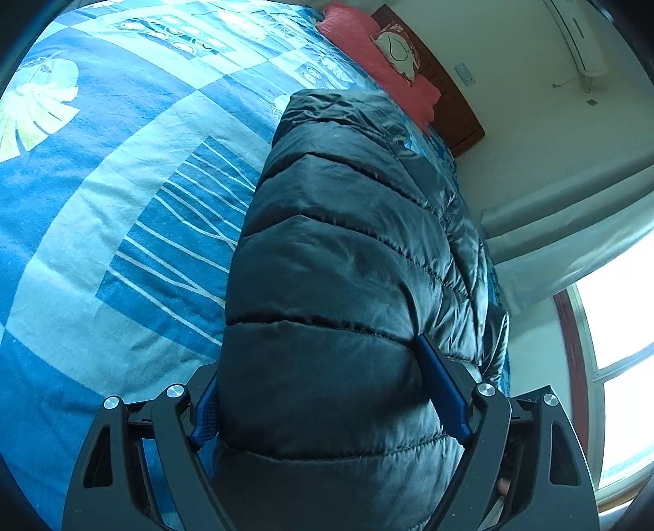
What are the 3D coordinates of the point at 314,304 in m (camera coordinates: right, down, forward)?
(-0.005, 0.011, 0.084)

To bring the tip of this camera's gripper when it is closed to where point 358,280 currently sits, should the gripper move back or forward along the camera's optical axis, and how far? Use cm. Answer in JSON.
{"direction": "back", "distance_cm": 3.6}

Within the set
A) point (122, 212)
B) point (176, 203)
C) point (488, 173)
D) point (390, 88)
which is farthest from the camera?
point (488, 173)

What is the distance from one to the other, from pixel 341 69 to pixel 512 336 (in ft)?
3.691

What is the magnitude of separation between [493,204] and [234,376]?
141.7cm

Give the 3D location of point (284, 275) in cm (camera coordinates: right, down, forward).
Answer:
(-1.6, 0.0, 8.8)

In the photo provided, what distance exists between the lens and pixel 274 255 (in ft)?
0.300

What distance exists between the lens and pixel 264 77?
0.250m

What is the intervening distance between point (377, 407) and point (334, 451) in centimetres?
2.4

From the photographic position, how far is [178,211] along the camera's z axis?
0.125 metres

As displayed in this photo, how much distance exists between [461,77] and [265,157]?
176.4 cm

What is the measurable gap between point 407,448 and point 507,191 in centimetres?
143.1

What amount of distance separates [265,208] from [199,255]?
55mm

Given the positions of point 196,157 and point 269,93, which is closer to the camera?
point 196,157

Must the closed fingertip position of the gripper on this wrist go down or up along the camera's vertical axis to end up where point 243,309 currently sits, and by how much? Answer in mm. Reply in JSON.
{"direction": "up", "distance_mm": 22}

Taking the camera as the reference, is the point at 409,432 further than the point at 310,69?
No

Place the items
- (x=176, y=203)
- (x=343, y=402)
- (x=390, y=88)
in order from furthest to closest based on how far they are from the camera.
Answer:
1. (x=390, y=88)
2. (x=176, y=203)
3. (x=343, y=402)

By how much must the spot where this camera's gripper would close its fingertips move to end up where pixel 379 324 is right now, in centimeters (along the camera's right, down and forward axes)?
(1.9, -1.5, -3.7)

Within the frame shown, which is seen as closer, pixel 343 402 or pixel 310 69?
pixel 343 402

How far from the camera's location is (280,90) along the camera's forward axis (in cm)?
26.6

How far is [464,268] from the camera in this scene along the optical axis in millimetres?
142

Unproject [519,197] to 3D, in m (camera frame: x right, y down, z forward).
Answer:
(0.864, -0.348, 0.865)

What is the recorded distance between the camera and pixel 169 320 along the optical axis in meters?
0.104

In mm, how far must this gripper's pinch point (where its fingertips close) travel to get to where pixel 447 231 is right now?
96

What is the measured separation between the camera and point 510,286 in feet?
2.479

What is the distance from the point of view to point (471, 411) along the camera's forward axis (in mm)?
62

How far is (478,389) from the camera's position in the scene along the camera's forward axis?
0.219ft
